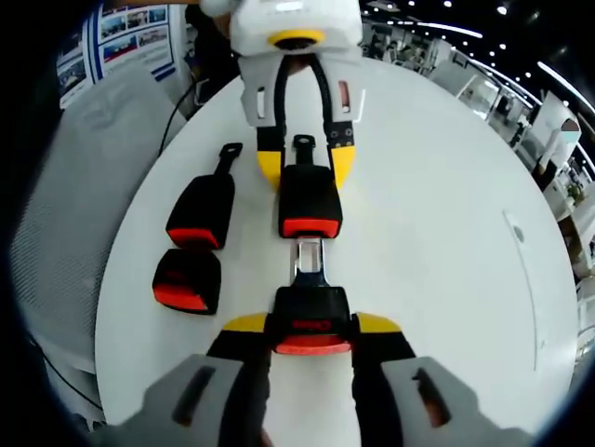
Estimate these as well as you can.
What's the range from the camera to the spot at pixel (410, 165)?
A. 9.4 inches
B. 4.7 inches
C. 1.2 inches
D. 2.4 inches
A. 9.4 inches
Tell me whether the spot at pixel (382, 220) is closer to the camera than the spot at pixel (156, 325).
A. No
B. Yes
A. No
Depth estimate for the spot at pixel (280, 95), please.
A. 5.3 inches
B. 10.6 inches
A. 5.3 inches
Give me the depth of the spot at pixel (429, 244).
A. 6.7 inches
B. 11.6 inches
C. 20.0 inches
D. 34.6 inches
A. 6.7 inches
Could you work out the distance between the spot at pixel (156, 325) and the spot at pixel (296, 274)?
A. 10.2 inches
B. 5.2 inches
B. 5.2 inches
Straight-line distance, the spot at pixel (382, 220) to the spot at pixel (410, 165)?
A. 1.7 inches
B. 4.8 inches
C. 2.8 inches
B. 4.8 inches
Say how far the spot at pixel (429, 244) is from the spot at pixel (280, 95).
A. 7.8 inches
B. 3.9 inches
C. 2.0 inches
A. 7.8 inches
